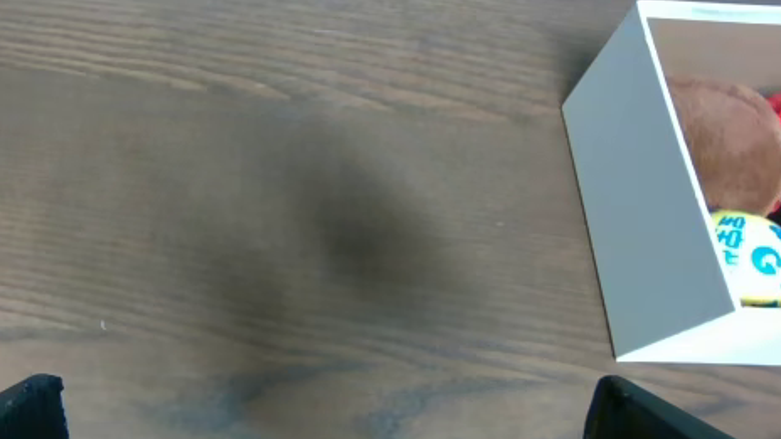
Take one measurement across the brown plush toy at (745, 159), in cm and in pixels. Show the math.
True span ≈ 7.7 cm
Edge pixels: (720, 82), (764, 214)
Apparent span = √((764 - 720)² + (214 - 82)²) = 139 px
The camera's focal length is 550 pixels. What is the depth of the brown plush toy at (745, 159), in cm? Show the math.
Distance = focal length × true span / apparent span = 550 × 7.7 / 139 = 30.5 cm
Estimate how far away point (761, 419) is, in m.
0.31
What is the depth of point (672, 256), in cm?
27.3
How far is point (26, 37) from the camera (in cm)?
40.9
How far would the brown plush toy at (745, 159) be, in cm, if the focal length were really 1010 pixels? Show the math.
Distance = focal length × true span / apparent span = 1010 × 7.7 / 139 = 55.9 cm
